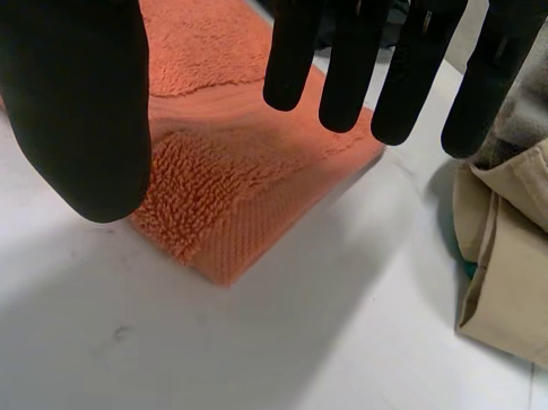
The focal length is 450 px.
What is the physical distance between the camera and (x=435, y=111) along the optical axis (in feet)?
1.281

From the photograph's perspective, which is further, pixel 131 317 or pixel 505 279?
pixel 505 279

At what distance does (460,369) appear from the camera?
181 mm

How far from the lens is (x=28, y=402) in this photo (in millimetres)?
101

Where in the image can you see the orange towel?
(222, 186)

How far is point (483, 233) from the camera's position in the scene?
21.5 centimetres

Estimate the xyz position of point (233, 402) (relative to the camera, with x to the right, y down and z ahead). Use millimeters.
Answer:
(-11, 55, 124)

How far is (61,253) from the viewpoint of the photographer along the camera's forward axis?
12.7 centimetres

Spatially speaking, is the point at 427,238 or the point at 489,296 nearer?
the point at 489,296

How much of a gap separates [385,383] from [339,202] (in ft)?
0.288

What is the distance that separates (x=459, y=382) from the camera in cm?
17.6

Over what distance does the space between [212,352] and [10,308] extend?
0.053m

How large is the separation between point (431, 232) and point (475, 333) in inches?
2.71

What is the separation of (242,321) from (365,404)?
0.050 metres

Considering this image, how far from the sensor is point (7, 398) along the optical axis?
0.326ft

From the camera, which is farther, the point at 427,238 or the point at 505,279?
the point at 427,238

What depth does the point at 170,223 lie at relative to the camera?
147mm

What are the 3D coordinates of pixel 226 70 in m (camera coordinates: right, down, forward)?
(-0.025, -0.070, 0.233)
